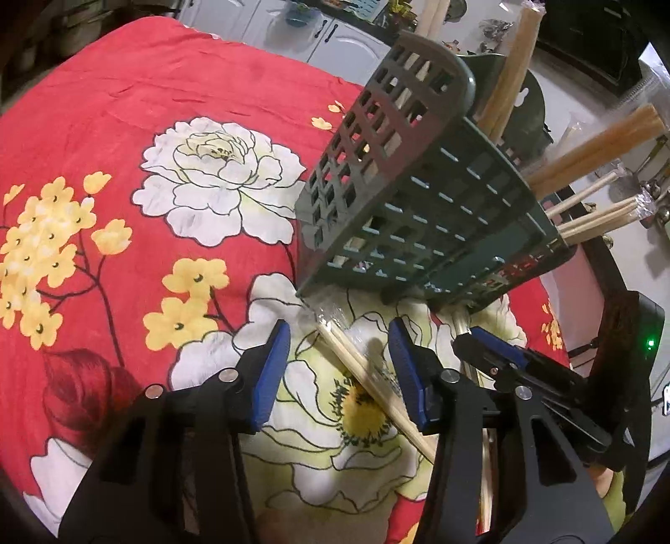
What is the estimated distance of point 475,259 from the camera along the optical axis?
0.137m

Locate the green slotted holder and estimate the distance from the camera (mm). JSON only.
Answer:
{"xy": [418, 216], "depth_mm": 96}

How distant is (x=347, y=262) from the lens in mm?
120

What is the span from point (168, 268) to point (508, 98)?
189 millimetres

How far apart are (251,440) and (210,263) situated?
0.256 feet

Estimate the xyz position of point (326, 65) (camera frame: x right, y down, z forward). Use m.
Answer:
(-0.044, -1.137, 1.135)

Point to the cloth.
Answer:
(124, 124)

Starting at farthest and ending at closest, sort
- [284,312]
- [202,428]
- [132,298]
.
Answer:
[284,312]
[132,298]
[202,428]

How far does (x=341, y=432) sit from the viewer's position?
9.7 cm

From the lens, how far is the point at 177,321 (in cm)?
8.9

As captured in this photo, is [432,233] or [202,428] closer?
[202,428]

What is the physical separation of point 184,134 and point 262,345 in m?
0.142

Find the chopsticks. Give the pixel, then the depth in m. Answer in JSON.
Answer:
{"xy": [368, 376], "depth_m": 0.117}

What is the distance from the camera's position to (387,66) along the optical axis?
88mm

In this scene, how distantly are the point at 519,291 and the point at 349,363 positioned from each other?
0.289 meters

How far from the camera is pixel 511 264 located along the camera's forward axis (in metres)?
0.137

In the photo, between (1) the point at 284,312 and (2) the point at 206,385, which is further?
(1) the point at 284,312

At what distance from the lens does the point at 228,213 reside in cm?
12.5

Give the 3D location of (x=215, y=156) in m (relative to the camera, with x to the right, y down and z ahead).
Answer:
(-0.073, -0.068, 0.137)

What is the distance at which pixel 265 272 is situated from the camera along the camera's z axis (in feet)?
0.398
